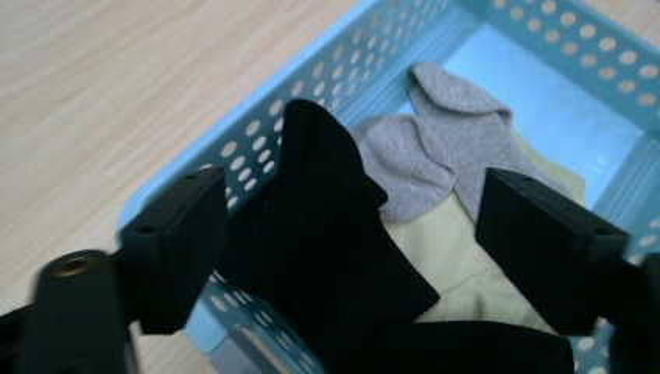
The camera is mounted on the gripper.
**Question:** Quick one: depth of point (606,242) in metres? Number only.
**Answer:** 0.065

**Question:** More than 0.5 m between the camera and the grey sock seen at (435,147)? True or false?
**Answer:** false

**Question:** Report the depth value at the black sock seen at (327,234). Answer in metres. Number only.
**Answer:** 0.174

**Question:** What depth would a depth sensor at the camera report for the yellow cloth seen at (458,257) in metres? Number only.
**Answer:** 0.206

**Question:** Compute the depth of point (413,321) in camera coordinates. Answer in metres. Number only.
**Answer:** 0.190

